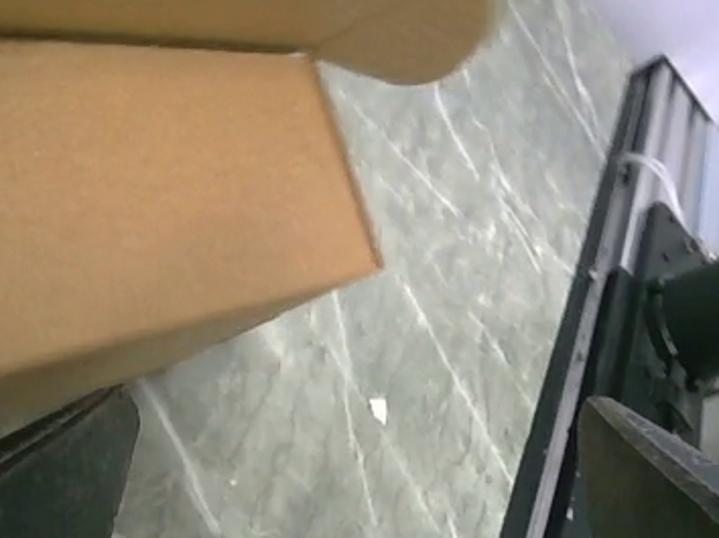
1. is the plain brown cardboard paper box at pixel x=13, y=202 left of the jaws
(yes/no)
Yes.
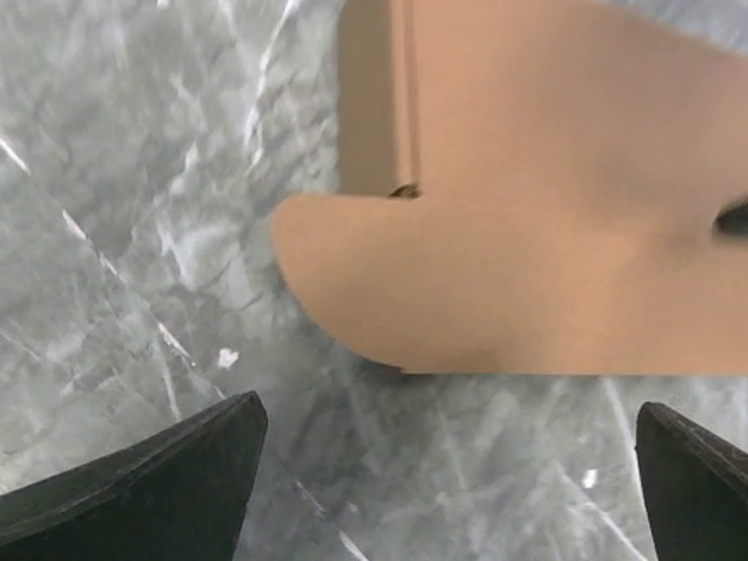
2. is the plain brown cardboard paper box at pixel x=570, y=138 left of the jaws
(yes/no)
No.
